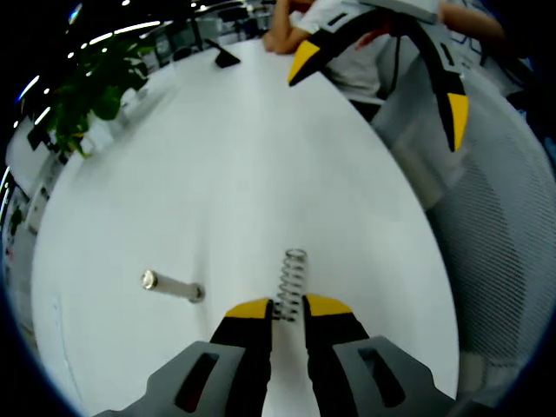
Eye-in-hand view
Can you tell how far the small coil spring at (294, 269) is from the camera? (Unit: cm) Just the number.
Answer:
13.1
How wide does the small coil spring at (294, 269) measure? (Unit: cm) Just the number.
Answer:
1.6
